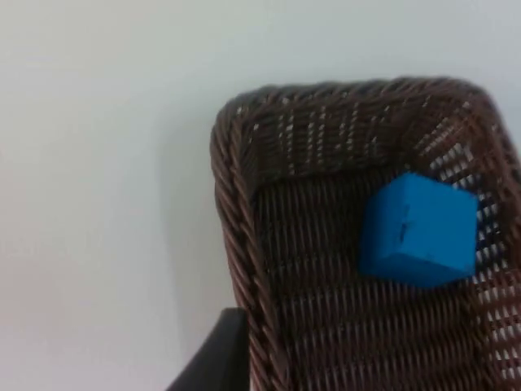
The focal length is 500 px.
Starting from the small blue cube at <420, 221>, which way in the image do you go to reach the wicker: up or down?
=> Up.
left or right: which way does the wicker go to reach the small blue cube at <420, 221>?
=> Right.
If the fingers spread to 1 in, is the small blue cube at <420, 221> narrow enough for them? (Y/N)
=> N.
